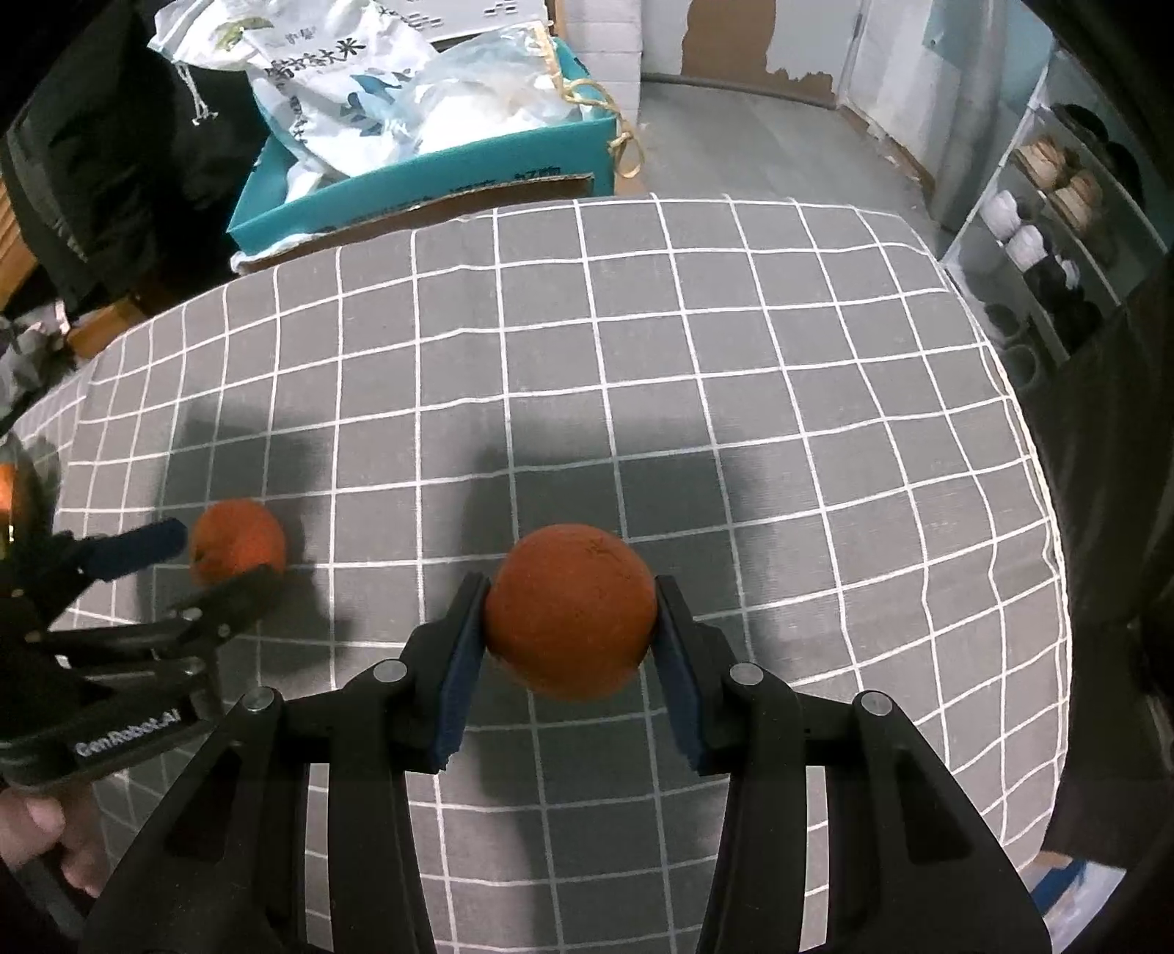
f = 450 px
the orange seen at (572, 597), width
A rough figure will do.
Approx. 4 centimetres.
